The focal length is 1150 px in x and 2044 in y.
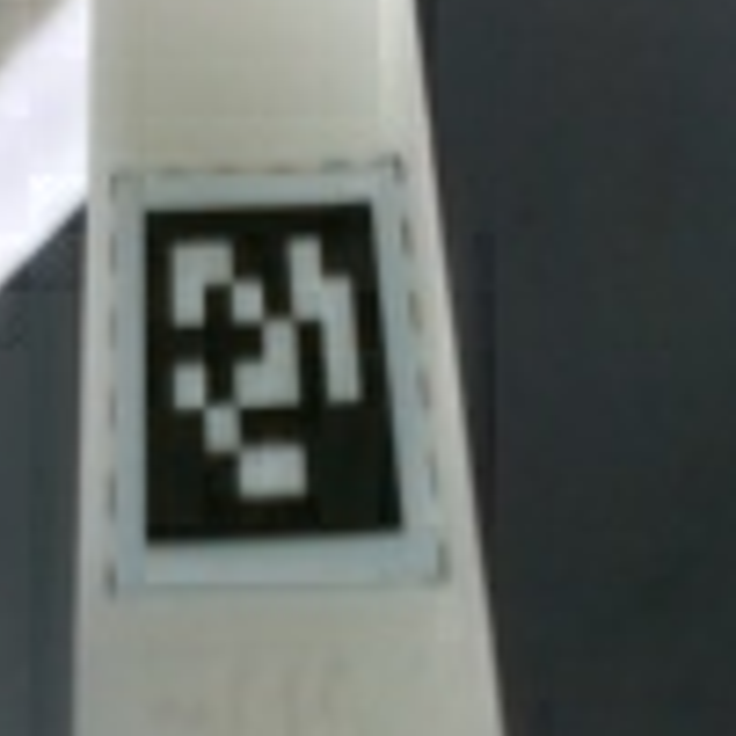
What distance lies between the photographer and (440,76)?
0.807ft

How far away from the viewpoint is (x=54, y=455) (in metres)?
0.260

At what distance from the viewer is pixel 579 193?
0.262 meters

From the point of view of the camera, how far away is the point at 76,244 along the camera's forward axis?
0.797ft

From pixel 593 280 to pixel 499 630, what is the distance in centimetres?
6.1

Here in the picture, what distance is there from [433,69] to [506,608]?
92 mm

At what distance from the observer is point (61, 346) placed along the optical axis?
25.1 centimetres

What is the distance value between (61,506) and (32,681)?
33mm

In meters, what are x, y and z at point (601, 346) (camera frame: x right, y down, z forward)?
(0.054, -0.003, 0.278)

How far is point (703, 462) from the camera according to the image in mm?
295

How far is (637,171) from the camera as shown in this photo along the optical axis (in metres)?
0.263

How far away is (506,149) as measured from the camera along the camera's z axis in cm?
25.5

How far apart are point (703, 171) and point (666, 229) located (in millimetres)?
10

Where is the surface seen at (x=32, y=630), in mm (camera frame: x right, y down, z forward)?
(-83, 37, 276)

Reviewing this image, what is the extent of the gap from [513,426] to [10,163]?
0.130m

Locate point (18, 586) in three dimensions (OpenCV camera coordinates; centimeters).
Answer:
(-8.5, 3.0, 27.1)

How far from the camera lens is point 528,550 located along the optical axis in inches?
11.64
